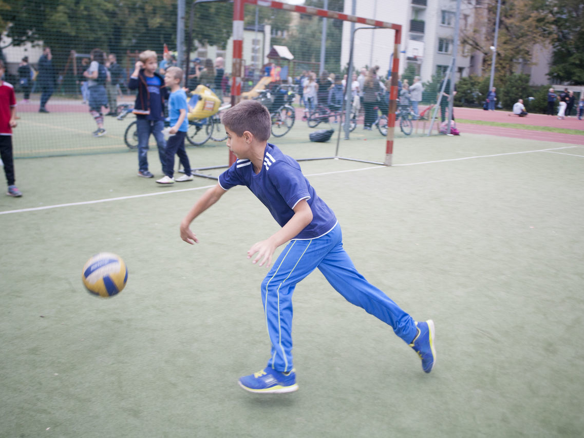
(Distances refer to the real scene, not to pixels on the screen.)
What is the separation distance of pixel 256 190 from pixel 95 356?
4.69 ft

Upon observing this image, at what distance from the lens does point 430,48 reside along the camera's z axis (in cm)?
5279

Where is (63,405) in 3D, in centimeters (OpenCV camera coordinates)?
(-115, 94, 270)

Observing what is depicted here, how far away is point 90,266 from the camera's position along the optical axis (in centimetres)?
347

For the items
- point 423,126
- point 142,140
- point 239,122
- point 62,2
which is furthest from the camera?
point 62,2

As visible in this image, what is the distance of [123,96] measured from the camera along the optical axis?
18.4 metres

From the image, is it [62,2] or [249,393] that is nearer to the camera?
[249,393]

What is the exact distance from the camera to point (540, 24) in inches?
1858

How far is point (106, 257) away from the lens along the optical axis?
354 centimetres

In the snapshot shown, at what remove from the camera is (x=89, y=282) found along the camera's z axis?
3.44m

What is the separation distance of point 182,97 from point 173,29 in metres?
12.4

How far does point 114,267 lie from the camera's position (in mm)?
3504

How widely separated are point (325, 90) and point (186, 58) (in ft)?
23.5

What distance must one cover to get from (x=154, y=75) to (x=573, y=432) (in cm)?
759

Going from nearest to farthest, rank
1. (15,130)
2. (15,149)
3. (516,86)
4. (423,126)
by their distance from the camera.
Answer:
(15,149), (15,130), (423,126), (516,86)

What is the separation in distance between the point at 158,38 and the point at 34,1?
5212 millimetres

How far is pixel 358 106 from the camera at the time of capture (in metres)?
16.7

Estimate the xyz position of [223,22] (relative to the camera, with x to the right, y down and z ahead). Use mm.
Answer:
(-2495, -7141, 19359)

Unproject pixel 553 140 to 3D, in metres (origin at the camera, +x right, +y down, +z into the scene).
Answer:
(9.28, -2.79, 18.65)

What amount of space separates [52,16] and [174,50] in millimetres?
4743

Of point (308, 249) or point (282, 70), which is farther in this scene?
point (282, 70)

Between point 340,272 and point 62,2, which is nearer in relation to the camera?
point 340,272

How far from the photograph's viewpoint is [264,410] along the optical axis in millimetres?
2727
